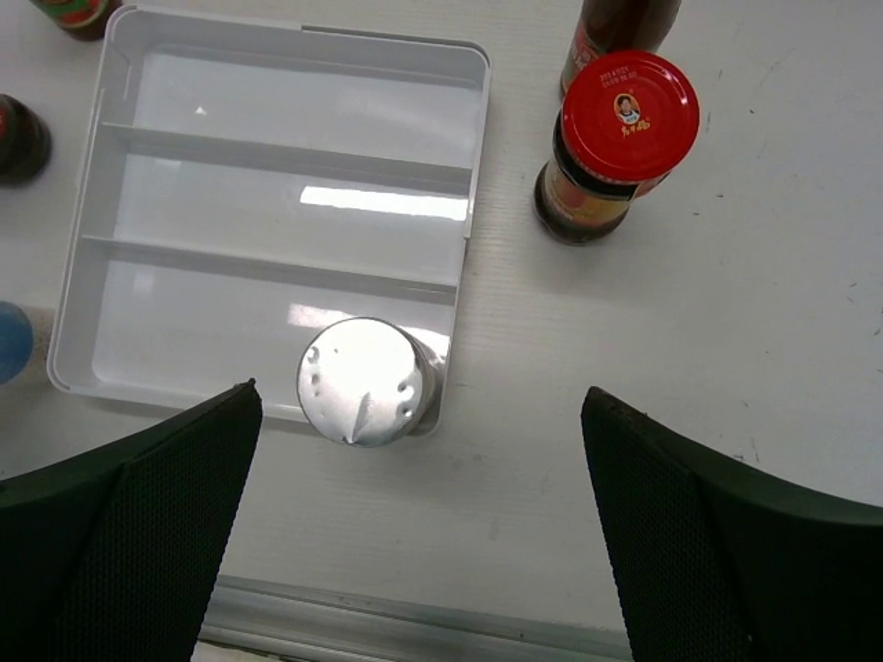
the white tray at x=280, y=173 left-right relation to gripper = left
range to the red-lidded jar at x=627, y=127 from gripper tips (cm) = 18.8
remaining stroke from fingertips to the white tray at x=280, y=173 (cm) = 26.4
